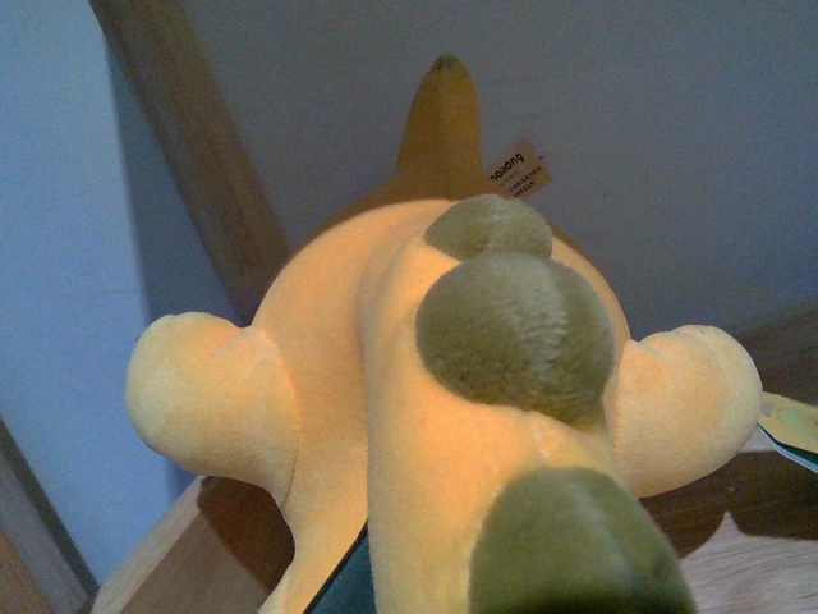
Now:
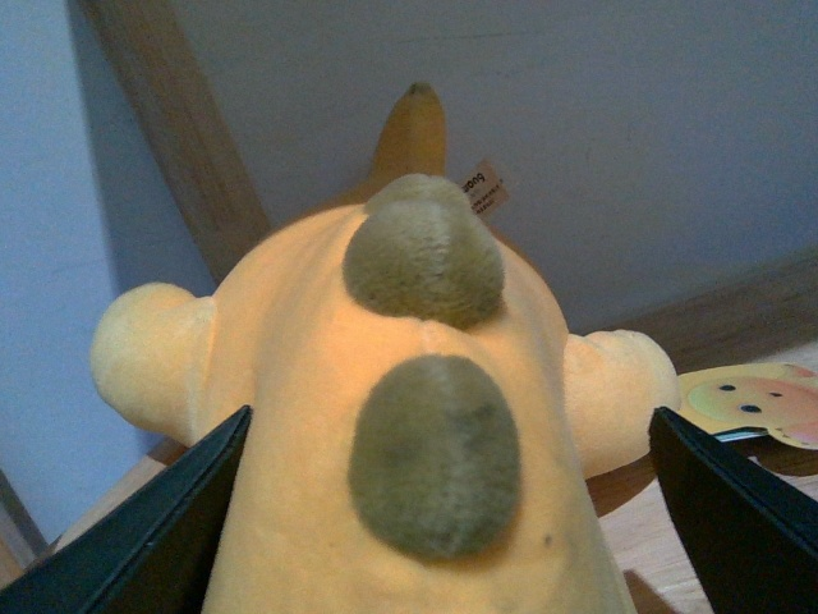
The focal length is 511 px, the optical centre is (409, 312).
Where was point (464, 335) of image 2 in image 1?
moved
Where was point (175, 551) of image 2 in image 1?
on the gripper
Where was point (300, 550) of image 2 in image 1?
out of view
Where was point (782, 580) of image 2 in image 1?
on the gripper
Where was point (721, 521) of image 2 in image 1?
on the gripper
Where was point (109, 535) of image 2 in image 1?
on the gripper
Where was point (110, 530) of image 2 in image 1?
on the gripper
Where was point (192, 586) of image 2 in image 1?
on the gripper
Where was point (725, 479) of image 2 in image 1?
on the gripper
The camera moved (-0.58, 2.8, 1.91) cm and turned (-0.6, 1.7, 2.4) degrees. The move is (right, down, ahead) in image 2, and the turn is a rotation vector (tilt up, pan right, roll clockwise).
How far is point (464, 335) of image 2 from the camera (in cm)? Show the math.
Same point in image 1: it moved, so can't triangulate
Estimated depth: about 7.8 cm
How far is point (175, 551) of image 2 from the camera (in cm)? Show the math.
Same point in image 1: it moves with the camera, so can't triangulate
Estimated depth: about 7.0 cm
